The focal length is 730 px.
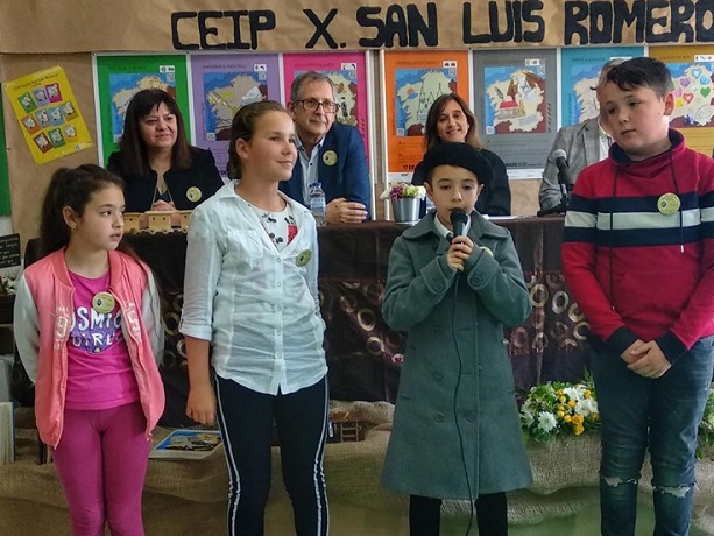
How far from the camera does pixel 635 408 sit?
177 cm

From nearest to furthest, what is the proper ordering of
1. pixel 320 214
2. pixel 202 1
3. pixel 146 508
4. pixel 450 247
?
1. pixel 450 247
2. pixel 146 508
3. pixel 320 214
4. pixel 202 1

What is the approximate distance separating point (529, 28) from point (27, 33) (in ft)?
8.28

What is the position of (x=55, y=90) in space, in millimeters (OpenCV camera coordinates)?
(-1519, -896, 3744)

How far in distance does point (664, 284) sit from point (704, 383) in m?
0.27

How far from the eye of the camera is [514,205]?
12.8ft

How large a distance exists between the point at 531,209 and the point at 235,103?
167 centimetres

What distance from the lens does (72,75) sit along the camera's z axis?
3.75 meters

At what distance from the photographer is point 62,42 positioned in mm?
3701

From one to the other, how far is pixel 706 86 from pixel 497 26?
3.85ft

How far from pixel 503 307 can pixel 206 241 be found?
721 mm

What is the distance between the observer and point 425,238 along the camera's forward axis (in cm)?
178

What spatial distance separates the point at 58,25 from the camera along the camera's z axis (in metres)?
3.69

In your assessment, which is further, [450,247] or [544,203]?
[544,203]

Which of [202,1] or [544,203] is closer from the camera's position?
[544,203]

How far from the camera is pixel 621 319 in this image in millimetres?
1755

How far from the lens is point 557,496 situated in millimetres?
2161

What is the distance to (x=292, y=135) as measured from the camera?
183cm

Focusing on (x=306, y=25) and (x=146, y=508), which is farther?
(x=306, y=25)

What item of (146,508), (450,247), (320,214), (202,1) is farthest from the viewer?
(202,1)

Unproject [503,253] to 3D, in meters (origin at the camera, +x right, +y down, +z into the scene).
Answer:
(0.36, -0.04, 1.76)

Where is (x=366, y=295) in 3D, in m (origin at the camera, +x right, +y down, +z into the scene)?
(0.03, 0.10, 2.57)

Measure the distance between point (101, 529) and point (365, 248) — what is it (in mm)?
1199
